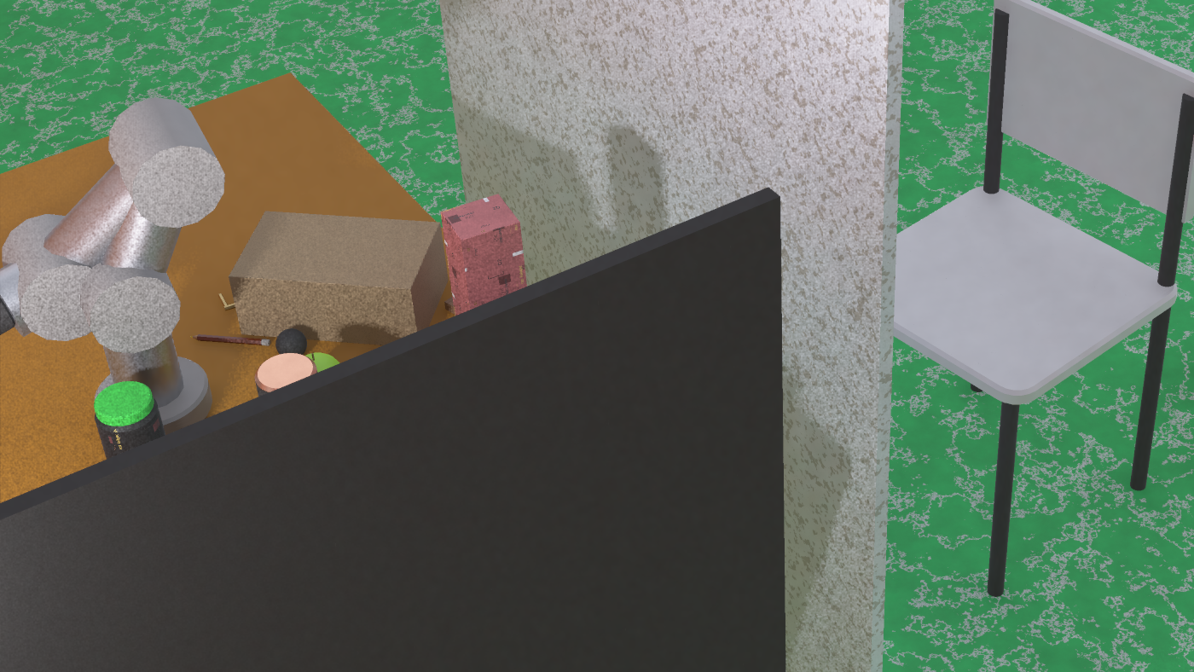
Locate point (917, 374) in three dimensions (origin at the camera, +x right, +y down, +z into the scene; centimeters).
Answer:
(62.0, 7.5, 389.9)

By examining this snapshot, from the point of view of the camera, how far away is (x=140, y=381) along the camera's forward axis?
2.441m

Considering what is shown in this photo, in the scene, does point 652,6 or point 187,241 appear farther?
point 187,241

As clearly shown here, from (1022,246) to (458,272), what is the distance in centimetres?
129.6

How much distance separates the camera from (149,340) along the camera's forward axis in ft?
7.838

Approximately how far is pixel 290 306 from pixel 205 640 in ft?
2.669

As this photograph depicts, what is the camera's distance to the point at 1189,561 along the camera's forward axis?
3466mm

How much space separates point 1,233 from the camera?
285.2 centimetres

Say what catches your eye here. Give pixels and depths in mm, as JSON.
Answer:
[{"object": "ball", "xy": [291, 342], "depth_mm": 2558}, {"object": "box", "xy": [483, 252], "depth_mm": 2463}]

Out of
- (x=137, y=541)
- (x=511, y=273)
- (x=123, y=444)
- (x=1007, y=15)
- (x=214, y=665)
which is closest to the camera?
(x=137, y=541)

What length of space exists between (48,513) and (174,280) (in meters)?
1.098

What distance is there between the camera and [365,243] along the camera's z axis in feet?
8.556

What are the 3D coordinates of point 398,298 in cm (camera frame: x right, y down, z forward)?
(-25.0, -4.8, 253.8)

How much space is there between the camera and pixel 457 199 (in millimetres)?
4469

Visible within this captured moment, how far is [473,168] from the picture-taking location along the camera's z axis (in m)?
3.385

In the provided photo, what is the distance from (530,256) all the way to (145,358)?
0.999 meters

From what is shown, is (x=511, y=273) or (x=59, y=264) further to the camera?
(x=511, y=273)

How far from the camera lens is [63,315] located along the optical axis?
2382 millimetres
